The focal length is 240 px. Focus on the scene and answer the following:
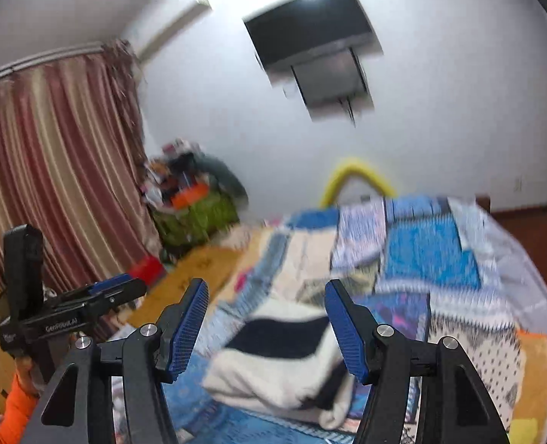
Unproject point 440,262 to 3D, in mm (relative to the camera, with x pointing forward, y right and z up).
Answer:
(475, 418, -97)

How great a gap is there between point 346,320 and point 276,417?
0.275 meters

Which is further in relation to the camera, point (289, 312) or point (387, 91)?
point (387, 91)

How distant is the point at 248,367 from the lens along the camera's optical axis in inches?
10.96

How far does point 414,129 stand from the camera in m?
1.174

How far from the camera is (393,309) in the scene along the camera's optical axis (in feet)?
1.241

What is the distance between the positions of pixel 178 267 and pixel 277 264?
20.67 inches

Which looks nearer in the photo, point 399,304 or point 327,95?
point 399,304

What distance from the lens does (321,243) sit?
0.762 meters

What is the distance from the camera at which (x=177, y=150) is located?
1676 millimetres

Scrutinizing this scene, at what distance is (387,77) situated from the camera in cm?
108.5

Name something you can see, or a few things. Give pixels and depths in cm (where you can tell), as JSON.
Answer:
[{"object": "curtain", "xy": [52, 157]}, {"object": "heaped green basket", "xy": [198, 214], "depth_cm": 161.6}]

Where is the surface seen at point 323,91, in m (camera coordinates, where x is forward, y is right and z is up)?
(1.223, 0.303, 0.771)

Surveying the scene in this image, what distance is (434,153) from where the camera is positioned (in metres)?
1.182

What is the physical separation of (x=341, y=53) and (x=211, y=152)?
1263mm

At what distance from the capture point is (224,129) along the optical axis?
5.568 ft

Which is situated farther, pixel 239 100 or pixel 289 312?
pixel 239 100

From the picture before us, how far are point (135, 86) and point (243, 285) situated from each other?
2263 mm
